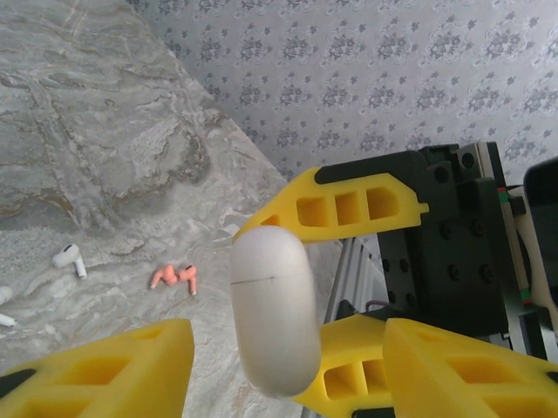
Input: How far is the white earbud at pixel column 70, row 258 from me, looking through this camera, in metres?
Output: Maybe 0.296 m.
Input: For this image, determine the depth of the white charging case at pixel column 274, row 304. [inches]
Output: Roughly 3.1 in.
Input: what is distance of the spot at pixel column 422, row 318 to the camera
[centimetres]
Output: 13.6 cm.
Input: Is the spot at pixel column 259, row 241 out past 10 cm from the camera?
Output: no
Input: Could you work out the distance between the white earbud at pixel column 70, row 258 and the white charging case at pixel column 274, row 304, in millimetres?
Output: My estimate is 285 mm.
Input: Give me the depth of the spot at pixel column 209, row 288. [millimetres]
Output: 403 mm.
